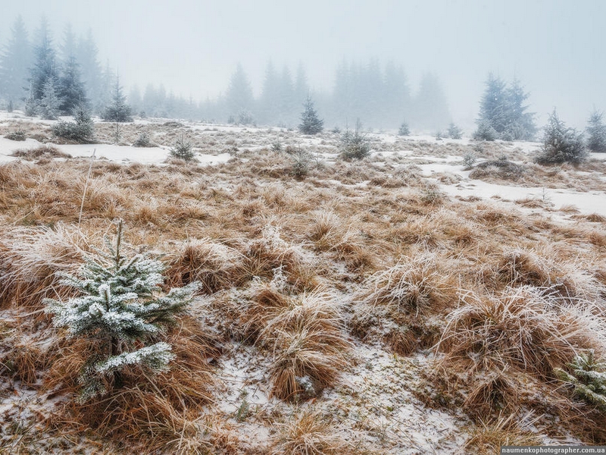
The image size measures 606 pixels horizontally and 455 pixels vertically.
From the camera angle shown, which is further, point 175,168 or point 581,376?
point 175,168

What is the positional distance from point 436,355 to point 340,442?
1123 millimetres

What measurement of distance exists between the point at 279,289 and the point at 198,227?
1794mm

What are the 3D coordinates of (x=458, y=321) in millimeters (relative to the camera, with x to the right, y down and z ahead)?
(1300, 785, 2465)

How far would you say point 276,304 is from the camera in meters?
2.54

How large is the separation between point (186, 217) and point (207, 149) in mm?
8658

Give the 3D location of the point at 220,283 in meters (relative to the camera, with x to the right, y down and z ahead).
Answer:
(-0.81, 0.55, 2.78)

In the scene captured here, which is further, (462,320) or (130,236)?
(130,236)

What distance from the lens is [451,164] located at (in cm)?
1276

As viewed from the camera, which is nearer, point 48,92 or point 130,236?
point 130,236

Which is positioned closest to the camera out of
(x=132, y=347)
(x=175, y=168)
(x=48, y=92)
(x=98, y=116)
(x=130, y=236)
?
(x=132, y=347)

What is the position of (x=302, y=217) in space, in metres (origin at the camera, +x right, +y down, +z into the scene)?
(-0.02, -0.16, 4.54)

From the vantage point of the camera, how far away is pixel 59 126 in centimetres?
1047

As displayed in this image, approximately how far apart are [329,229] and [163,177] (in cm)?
455

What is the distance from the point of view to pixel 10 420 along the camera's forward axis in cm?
147

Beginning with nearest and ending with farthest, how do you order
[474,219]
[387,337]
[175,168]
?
[387,337]
[474,219]
[175,168]

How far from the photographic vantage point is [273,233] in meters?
3.48

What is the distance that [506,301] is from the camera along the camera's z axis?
2467 millimetres

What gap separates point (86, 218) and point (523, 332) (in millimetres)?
4847

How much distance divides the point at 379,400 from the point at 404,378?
0.97 feet

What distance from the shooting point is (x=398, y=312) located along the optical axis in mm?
2637

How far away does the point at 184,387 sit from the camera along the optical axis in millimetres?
1750

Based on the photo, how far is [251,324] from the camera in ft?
7.78
